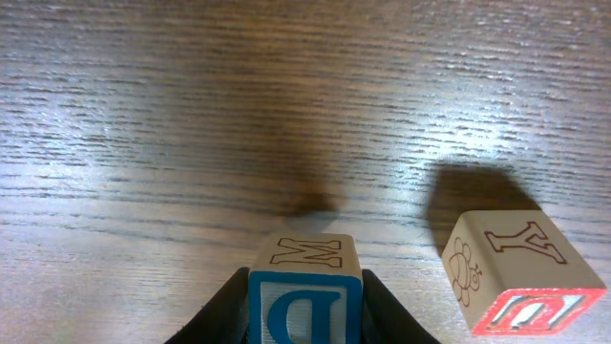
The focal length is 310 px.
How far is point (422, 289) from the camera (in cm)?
14.2
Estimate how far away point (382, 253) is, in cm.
12.5
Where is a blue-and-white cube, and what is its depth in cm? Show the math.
Pixel: (306, 276)
Endpoints: (248, 287), (362, 287)
Size in the image = 362 - 248 = 114 px
Real size ≈ 2.9 cm
Distance = focal length × real size / size in the image = 310 × 2.9 / 114 = 7.9 cm
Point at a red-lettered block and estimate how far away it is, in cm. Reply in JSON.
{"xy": [527, 285], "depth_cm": 8.8}
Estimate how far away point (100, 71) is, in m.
0.077
